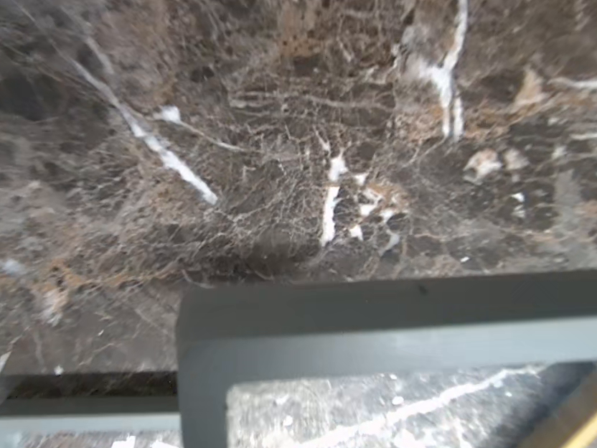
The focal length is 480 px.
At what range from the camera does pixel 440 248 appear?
9.41 inches

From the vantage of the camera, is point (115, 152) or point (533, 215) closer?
point (115, 152)

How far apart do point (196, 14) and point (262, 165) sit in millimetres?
67

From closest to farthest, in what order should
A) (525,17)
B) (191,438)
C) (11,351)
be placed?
(191,438), (11,351), (525,17)

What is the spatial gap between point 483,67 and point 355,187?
7.4cm

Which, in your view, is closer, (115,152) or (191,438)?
(191,438)

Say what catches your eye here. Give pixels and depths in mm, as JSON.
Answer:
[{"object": "grey box", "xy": [478, 322], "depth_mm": 81}]

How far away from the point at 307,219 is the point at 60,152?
4.55 inches

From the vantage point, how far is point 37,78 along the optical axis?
7.97 inches

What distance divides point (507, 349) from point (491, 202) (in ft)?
0.56

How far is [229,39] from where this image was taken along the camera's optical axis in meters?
0.21

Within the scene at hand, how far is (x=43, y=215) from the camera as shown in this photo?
8.15 inches

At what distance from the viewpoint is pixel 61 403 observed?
207 millimetres

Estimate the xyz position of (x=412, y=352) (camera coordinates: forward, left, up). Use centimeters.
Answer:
(7.8, -1.7, -1.9)

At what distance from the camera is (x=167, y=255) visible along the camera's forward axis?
0.715 feet

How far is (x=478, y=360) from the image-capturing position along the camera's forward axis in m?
0.08

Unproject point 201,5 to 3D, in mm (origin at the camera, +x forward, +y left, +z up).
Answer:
(212, 44, 88)

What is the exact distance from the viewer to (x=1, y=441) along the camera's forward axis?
0.19m
